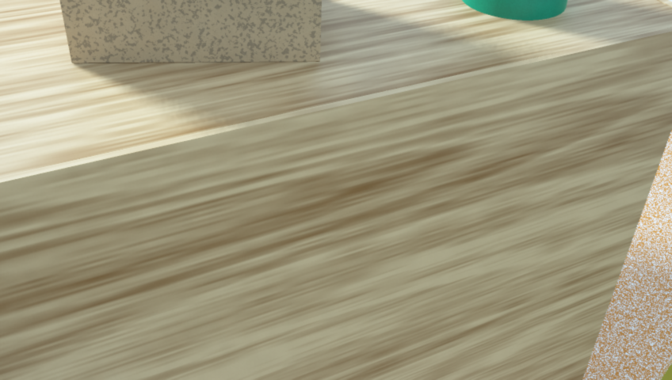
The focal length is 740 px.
> Which object lies further away from the lens, pixel (90,182) or pixel (408,340)?
pixel (408,340)
> As seen in the photo, which lies farther from the camera: pixel (263,167) or pixel (334,34)?
pixel (334,34)
> Estimate how far from the lens pixel (559,119) is. Give it in inches. No need to be exact. Number only.
16
